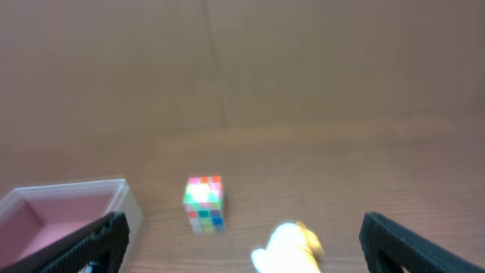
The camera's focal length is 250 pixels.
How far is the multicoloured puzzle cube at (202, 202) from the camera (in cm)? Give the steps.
Real size ≈ 8.9 cm
Endpoints: (202, 177), (204, 233)
Size in the image = √((204 - 202)² + (233 - 177)²) = 56 px
Distance = focal length · real size / size in the image = 250 · 8.9 / 56 = 39.7 cm
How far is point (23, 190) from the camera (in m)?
0.40
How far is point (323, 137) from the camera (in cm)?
56.8
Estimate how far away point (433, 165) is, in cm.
44.9
